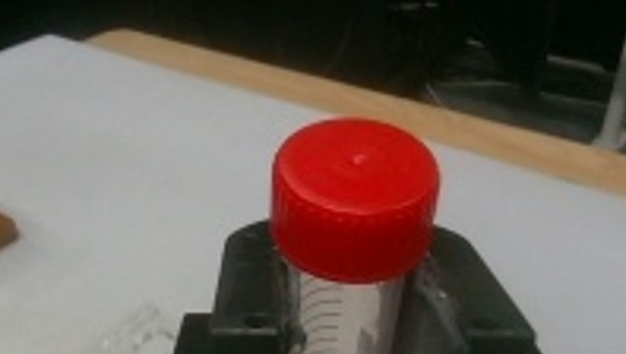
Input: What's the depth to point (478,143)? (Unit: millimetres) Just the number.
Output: 565
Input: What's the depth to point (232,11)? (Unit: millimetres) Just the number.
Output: 1776
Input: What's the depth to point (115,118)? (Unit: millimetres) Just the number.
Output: 567
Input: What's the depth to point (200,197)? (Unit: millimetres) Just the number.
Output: 461
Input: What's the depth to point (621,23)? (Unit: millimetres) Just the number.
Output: 2101
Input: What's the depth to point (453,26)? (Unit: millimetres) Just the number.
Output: 2182
